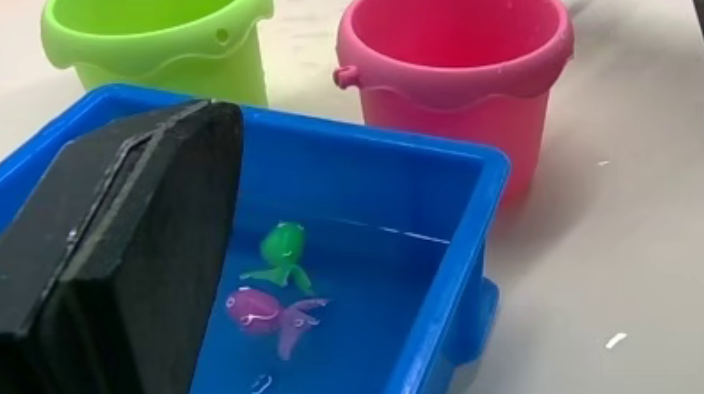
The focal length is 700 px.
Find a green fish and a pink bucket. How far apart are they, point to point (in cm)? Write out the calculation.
Green fish: pixel (283, 249), depth: about 30.6 cm
Pink bucket: pixel (452, 54), depth: about 39.0 cm
Difference across the image: about 12.3 cm
Depth difference = 39.0 - 30.6 = 8.4 cm
Straight-line distance = sqrt(difference across the image^2 + depth difference^2) = sqrt(12.3^2 + 8.4^2) = 14.9 cm
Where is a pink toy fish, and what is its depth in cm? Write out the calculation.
Location: (251, 307)
Edge pixels: (246, 287), (306, 331)
Apparent size = sqrt((306 - 246)^2 + (331 - 287)^2) = 74 px
Real size: about 3.3 cm
Depth = focal length * real size / apparent size = 700 * 3.3 / 74 = 31.2 cm
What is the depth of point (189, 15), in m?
0.42
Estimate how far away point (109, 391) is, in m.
0.06
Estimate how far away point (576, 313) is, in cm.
31.3
